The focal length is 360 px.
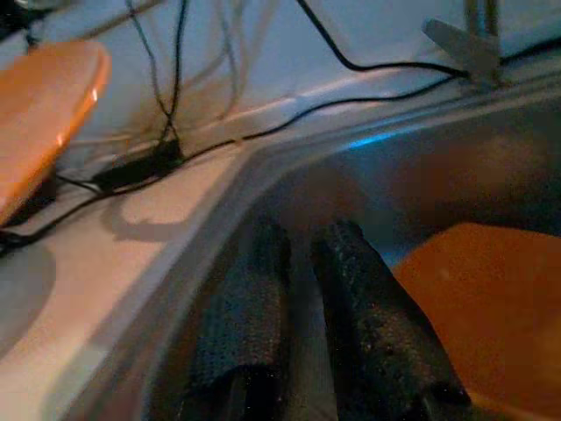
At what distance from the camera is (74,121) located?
17.0cm

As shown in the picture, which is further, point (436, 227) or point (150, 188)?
point (150, 188)

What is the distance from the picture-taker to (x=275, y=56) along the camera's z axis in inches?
16.56

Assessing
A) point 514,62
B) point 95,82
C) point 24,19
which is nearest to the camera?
point 95,82

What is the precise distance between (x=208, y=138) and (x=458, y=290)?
1.204ft

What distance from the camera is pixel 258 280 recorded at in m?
0.069

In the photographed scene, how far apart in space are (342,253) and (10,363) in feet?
0.935

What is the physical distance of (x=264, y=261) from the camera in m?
0.075

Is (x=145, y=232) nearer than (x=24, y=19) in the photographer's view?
Yes

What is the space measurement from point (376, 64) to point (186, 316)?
0.333 metres

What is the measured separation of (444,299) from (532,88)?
210 mm

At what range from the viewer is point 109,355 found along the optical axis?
214 millimetres

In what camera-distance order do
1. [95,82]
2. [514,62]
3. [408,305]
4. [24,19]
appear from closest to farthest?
[408,305], [95,82], [514,62], [24,19]

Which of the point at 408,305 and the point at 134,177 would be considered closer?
the point at 408,305

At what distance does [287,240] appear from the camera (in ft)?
0.305

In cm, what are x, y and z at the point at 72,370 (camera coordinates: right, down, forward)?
(-13.0, 10.2, 21.7)

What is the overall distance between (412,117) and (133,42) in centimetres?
35.1

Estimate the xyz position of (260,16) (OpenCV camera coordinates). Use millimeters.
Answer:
(-22, -217, 393)

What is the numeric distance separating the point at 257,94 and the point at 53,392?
375 millimetres

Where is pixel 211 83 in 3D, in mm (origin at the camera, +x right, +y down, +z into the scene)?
(-90, -163, 457)

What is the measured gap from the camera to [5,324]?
0.302 meters

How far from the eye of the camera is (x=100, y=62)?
20.6 centimetres

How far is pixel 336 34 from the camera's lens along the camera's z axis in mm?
386
